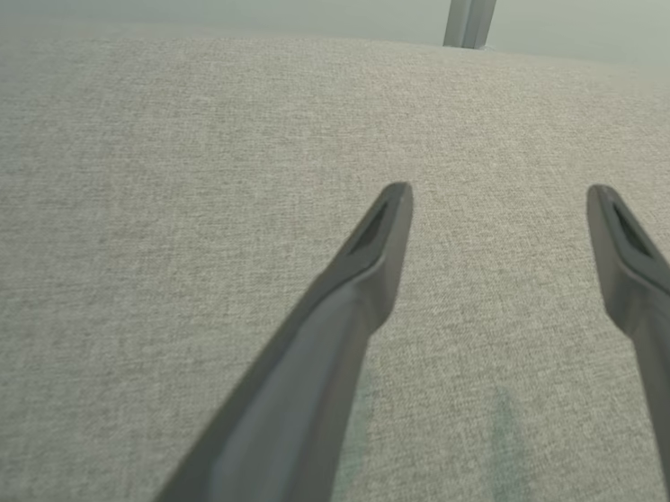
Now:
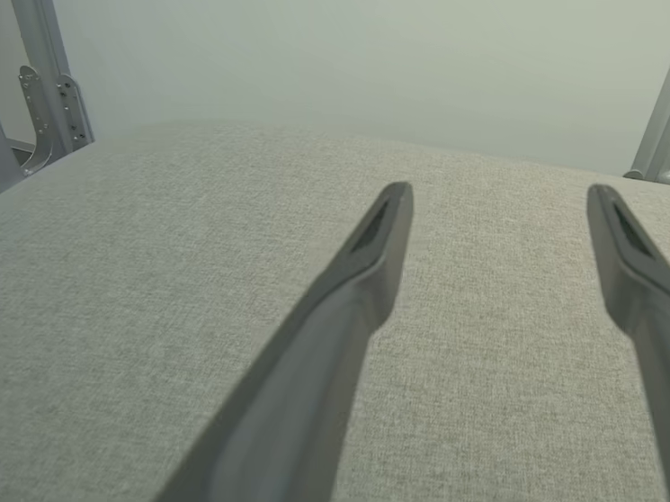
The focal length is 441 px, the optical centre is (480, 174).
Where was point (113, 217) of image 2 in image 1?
out of view
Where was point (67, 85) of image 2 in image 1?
out of view
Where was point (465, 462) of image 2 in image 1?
[10, 481]
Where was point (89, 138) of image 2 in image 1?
out of view
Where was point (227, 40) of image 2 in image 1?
out of view
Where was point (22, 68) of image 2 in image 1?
out of view
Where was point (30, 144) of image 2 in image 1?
out of view
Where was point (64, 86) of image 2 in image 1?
out of view
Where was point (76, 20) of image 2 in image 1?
out of view
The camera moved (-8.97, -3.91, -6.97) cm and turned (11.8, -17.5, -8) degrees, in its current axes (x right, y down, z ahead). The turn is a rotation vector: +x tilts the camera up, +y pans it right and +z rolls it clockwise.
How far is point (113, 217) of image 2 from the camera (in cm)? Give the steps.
Match in image 1: out of view, so can't triangulate
Depth ≈ 28.1 cm
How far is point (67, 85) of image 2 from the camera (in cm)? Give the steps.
Match in image 1: out of view, so can't triangulate
Depth ≈ 71.7 cm
